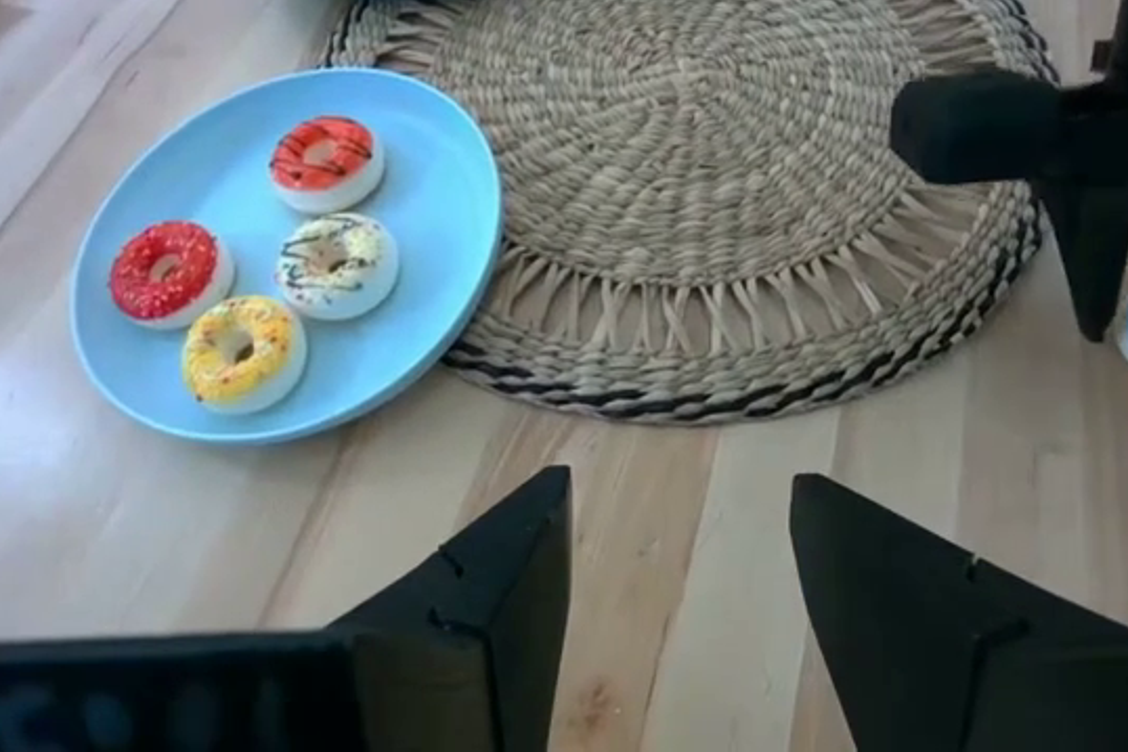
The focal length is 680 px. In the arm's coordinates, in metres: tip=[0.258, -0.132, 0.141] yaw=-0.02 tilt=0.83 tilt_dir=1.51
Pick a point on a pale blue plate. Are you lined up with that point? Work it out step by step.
Pale blue plate: pixel (424, 292)
Going straight down, the gripper lands at: (641, 624)
Error right in the image ≈ -0.090 m
Error up in the image ≈ 0.130 m
Image right, in the arm's axes = (cos(yaw), sin(yaw)) = (cos(-0.02), sin(-0.02)) = (1.000, -0.020)
Image up, in the arm's axes = (-sin(yaw), cos(yaw)) = (0.020, 1.000)
Move = error right · image right + error up · image up = -0.090 · (1.000, -0.020) + 0.130 · (0.020, 1.000) = (-0.087, 0.132) m
Goal = tip + move = (0.258, -0.132) + (-0.087, 0.132) = (0.171, 0.000) m
Distance to move = √((-0.087)² + 0.132²) = 0.158 m
Lined up (within 0.02 m)? 0.158 ≥ 0.02, so no
